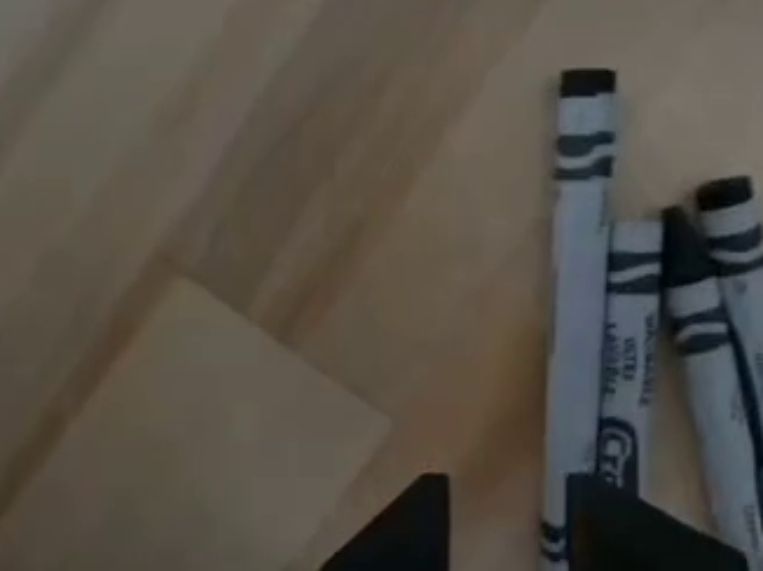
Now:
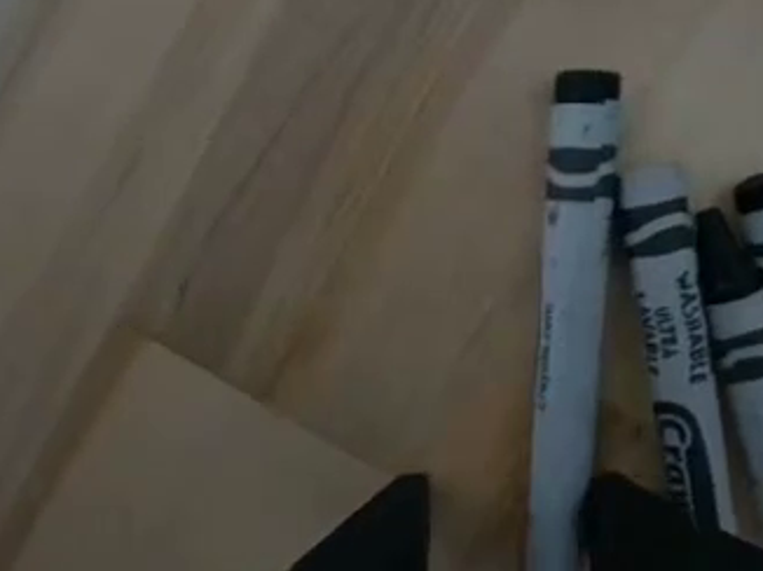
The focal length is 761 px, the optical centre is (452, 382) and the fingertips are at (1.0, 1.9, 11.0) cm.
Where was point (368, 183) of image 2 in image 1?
[394, 153]
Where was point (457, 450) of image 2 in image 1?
[457, 391]
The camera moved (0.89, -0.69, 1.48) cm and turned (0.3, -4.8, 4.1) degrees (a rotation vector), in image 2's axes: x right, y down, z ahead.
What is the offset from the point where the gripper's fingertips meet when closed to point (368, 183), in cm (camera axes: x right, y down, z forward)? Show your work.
In image 1: (394, 153)
Lens distortion: small
With the camera's turn undone = (394, 153) rotated by (-0.3, 4.8, -4.1) degrees = (442, 161)
Shift in x = 442 - 368 = 74 px
Pixels from centre = 442 - 452 = -10 px
Depth = (focal length · move right - pixels from centre · move ahead) / shift = (761 · 0.89 - (-10) · 1.48) / 74 = (677.29 - (-14.8)) / 74 = 692.09 / 74 = 9.4 cm
Right of the camera = (x - centre x) · depth / focal length = (368 - 452) · 9.4 / 761 = -1.0 cm
Down from the camera = (y - centre y) · depth / focal length = (183 - 382) · 9.4 / 761 = -2.5 cm
From the fingertips = (right, down, depth) - fingertips = (-1.0, -2.5, 9.4) - (1.0, 1.9, 11.0) = (-2.0, -4.4, -1.6) cm
Between the fingers? no
